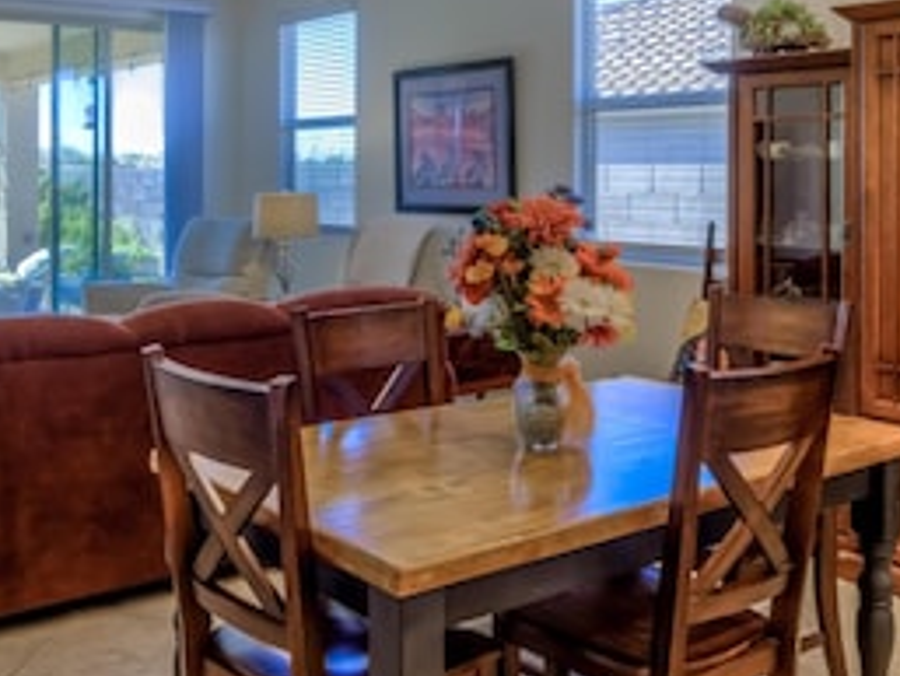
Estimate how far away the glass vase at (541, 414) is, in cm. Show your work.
Endpoints: (541, 364), (541, 453)
Actual size: about 18.0 cm
Apparent size = 453 - 364 = 89 px
Focal length: about 1090 px
Depth = focal length * actual size / apparent size = 1090 * 18.0 / 89 = 220.4 cm
